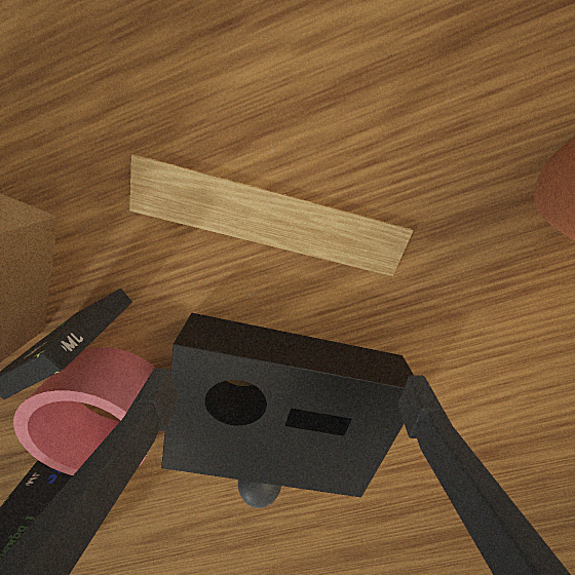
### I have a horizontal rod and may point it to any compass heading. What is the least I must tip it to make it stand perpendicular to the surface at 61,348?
0°.

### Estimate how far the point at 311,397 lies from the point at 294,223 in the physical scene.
0.12 meters.

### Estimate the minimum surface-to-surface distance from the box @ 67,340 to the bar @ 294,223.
0.06 meters.

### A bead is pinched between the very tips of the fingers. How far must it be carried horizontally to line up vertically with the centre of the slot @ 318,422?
0.10 meters.

